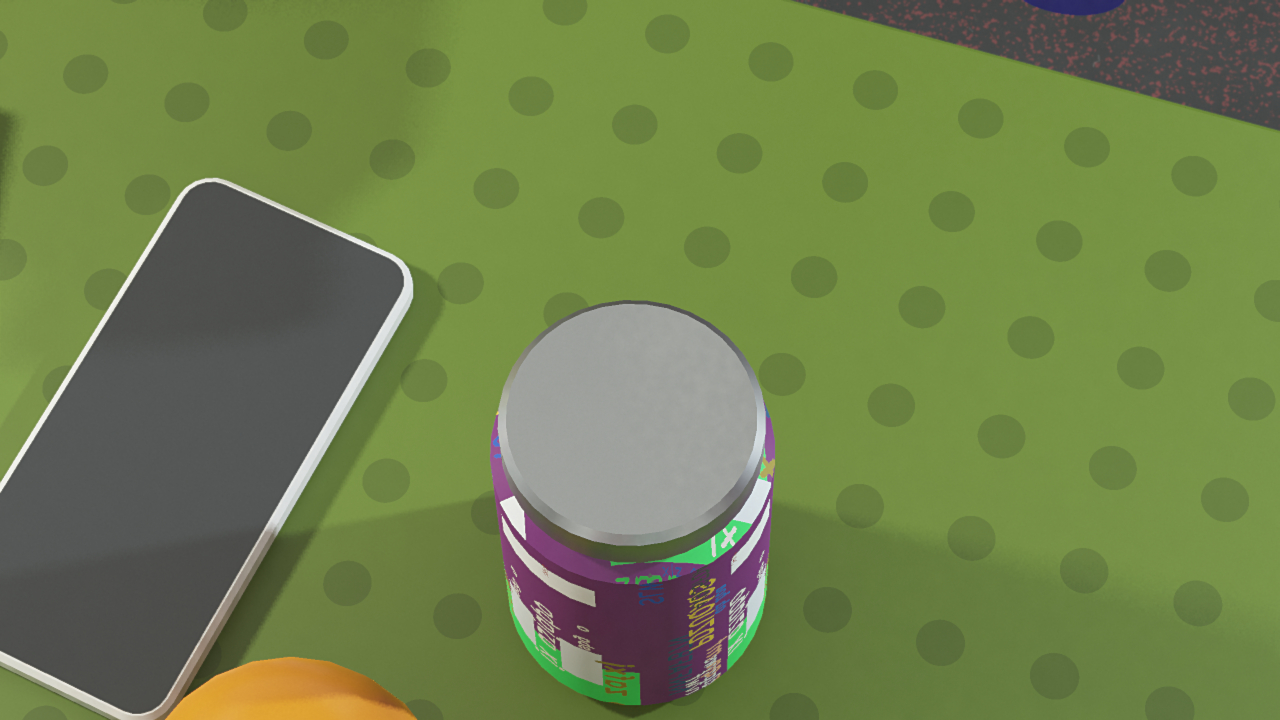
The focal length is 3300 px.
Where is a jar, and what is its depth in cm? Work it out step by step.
Position in the image: (634, 500)
Edge pixels: (496, 502), (771, 502)
Size in the image = 771 - 496 = 275 px
Physical size ≈ 6.6 cm
Depth = focal length * physical size / size in the image = 3300 * 6.6 / 275 = 79.2 cm
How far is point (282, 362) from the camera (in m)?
0.903
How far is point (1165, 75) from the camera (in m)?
2.023
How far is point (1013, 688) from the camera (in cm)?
87.0
